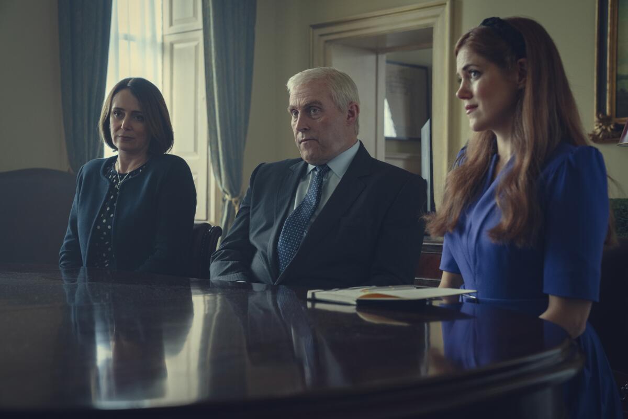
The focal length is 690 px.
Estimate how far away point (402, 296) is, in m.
1.38
